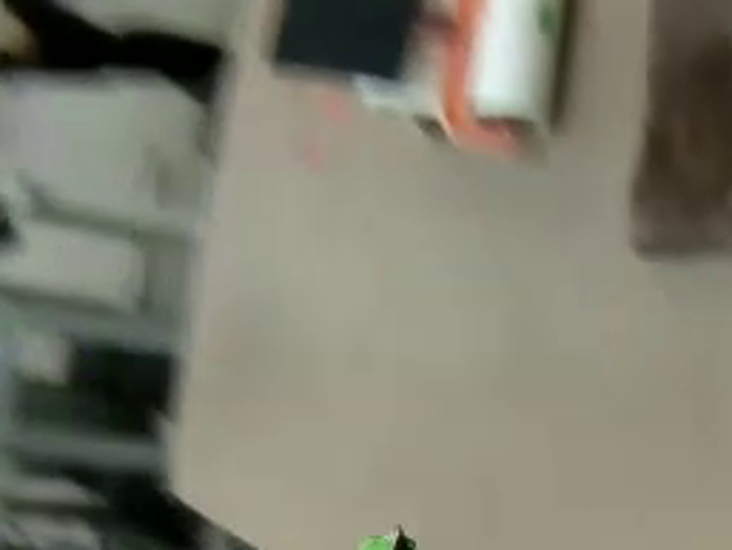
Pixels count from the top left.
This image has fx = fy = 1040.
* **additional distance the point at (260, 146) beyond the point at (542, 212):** 0.313 m
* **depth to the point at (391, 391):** 0.730 m
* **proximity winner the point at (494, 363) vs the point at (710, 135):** the point at (710, 135)
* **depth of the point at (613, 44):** 0.600 m
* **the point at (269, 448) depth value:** 0.857 m
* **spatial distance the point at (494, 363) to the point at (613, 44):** 0.211 m
